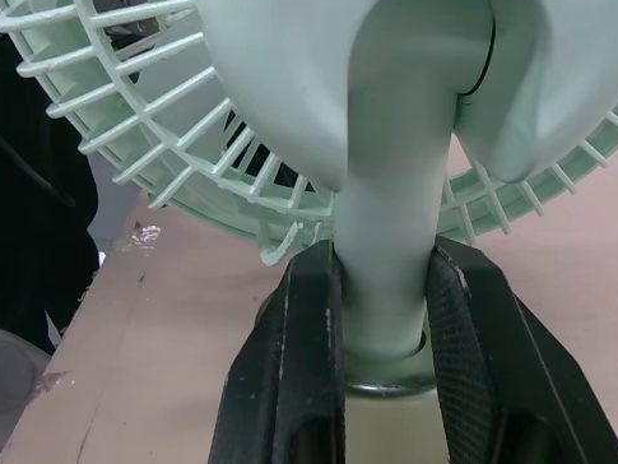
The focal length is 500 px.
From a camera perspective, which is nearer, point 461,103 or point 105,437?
point 461,103

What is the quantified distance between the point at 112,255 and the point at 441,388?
231 mm

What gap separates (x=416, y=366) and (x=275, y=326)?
0.04m

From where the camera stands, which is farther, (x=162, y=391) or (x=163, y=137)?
(x=162, y=391)

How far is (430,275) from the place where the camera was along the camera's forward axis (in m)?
0.09

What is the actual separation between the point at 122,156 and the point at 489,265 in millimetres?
69

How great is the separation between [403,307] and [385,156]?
0.03 metres

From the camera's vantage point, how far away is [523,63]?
0.06 metres

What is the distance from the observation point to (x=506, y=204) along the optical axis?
10.8cm

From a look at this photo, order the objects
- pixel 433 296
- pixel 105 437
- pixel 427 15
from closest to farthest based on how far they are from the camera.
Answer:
pixel 427 15, pixel 433 296, pixel 105 437

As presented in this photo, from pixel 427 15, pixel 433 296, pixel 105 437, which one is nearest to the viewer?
pixel 427 15

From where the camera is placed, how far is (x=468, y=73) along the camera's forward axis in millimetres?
62

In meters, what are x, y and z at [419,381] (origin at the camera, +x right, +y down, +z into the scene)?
(0.022, 0.029, 0.097)

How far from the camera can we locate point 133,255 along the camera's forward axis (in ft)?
0.90

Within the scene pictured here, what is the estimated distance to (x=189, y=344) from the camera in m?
0.22

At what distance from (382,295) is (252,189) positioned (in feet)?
0.11

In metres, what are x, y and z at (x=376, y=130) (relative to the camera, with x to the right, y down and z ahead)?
(0.009, -0.014, 0.067)

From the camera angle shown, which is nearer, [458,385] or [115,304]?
[458,385]

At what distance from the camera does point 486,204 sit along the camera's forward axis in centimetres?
10.8

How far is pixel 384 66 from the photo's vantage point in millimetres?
61

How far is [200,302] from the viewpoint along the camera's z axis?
0.795ft

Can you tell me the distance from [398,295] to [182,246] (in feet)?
0.68

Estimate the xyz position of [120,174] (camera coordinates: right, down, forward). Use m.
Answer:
(-0.036, -0.011, 0.097)
